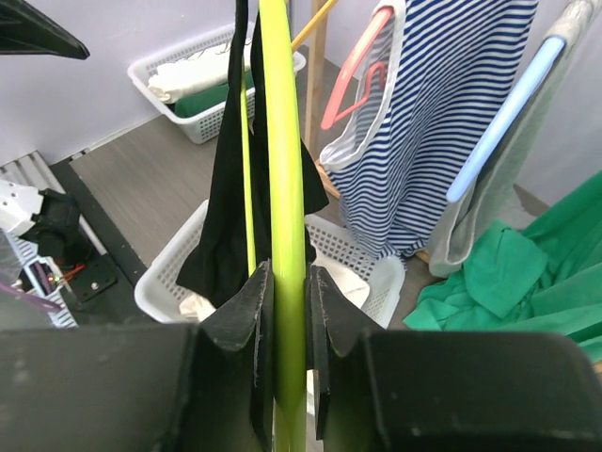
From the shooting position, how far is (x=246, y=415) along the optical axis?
6.4 cm

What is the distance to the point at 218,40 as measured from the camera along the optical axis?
0.931 m

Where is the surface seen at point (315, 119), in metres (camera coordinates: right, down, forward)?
(0.024, -0.192, 0.664)

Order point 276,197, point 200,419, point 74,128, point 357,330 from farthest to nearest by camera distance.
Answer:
point 74,128 > point 276,197 > point 357,330 > point 200,419

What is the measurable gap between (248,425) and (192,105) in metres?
0.802

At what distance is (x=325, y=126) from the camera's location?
0.313 metres

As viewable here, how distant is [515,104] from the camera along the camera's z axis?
0.761 ft

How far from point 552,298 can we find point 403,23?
363 millimetres

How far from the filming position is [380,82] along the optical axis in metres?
0.329

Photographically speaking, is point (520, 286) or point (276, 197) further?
point (520, 286)

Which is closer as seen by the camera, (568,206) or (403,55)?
(403,55)

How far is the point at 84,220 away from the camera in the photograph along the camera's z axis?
2.356ft

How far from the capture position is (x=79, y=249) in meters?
0.633

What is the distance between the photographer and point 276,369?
11.5 centimetres

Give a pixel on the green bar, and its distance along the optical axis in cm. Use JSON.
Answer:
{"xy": [282, 142], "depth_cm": 12.3}

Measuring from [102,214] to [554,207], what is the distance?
0.831 m

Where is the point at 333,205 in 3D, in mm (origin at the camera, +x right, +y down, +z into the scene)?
(63, -41, 754)

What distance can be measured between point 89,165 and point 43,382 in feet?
2.960
